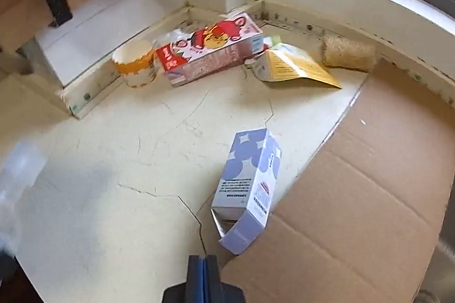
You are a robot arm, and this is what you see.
### Would turning the camera right reduce the error in centring the twine roll?
yes

### Asked which side of the twine roll the paper cup is on, which answer would be a lie, left or right?
right

### If the two objects switched spots, which would shift left in the camera's view, the paper cup or the yellow pouch?
the yellow pouch

